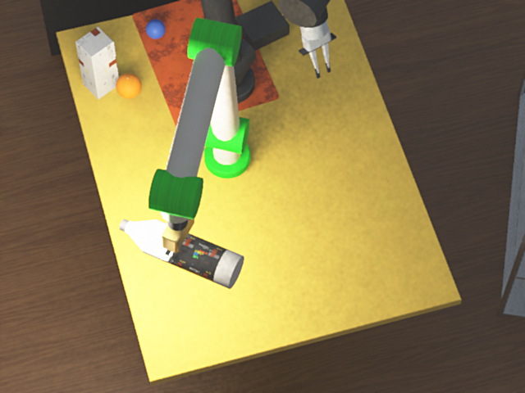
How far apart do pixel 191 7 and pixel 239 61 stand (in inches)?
14.03

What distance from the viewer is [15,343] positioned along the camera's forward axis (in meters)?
4.480

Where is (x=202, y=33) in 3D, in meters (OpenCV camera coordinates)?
(-0.140, -0.377, 3.423)

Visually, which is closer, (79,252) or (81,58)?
(81,58)

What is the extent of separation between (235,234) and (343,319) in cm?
37.9

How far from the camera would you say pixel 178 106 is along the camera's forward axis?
4172 millimetres

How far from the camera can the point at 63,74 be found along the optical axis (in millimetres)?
4962

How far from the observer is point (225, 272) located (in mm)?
3514

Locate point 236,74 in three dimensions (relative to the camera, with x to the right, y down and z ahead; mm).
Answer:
(-71, -335, 4066)

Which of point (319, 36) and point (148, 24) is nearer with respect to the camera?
point (319, 36)

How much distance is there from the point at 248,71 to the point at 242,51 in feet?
0.383

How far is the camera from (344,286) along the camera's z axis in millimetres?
3900

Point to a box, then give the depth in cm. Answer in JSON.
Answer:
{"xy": [262, 25], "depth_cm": 425.1}

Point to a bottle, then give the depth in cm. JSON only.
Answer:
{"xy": [189, 253], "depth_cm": 353.4}

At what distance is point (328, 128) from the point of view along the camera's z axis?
4.140 m

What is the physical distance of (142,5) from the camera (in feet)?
16.071

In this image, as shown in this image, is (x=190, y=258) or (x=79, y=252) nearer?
(x=190, y=258)

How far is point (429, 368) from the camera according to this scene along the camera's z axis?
4449 mm

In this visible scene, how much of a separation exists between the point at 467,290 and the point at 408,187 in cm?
65.9
